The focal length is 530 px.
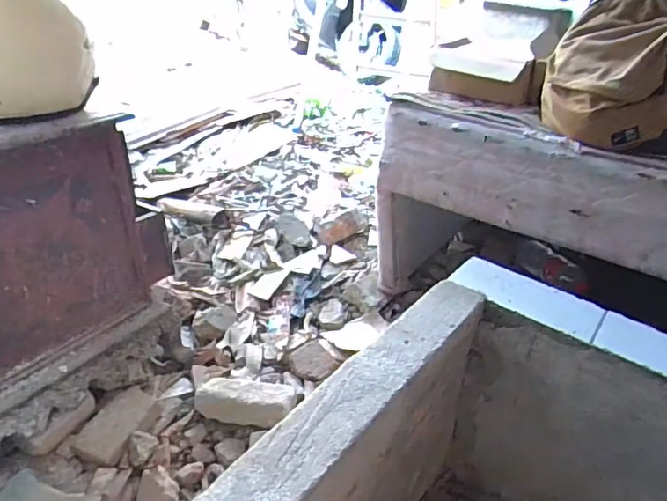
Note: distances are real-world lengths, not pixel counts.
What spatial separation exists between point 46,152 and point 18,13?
21.3cm

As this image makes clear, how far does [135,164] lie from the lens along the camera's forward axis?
7.516 feet

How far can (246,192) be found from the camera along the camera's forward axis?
2060 millimetres

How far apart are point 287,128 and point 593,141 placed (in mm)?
1889

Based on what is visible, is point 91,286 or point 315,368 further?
point 315,368

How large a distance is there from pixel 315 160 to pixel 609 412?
1.664m

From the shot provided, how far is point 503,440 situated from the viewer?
1.157m

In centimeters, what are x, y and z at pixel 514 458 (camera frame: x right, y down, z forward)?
(41.3, 47.4, 116.1)

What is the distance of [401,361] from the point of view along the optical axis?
829 millimetres

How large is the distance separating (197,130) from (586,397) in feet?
7.028

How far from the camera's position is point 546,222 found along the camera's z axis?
43.64 inches

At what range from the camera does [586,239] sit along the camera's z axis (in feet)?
3.536

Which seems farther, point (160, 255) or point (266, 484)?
point (160, 255)

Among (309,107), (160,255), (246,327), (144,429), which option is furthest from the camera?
(309,107)

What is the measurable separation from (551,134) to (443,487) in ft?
2.804

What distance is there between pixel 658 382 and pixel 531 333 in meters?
0.235

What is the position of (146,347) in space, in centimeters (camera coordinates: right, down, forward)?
(-41.2, 21.5, 118.6)

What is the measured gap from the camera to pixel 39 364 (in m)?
1.010

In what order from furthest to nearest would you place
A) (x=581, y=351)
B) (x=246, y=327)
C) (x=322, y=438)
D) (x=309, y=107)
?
1. (x=309, y=107)
2. (x=246, y=327)
3. (x=581, y=351)
4. (x=322, y=438)

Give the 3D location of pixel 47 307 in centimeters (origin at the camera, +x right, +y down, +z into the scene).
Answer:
(-53.5, 10.8, 101.9)

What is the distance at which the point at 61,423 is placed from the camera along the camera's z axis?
40.19 inches

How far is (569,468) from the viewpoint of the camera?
3.638 ft

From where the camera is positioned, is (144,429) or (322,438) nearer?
(322,438)
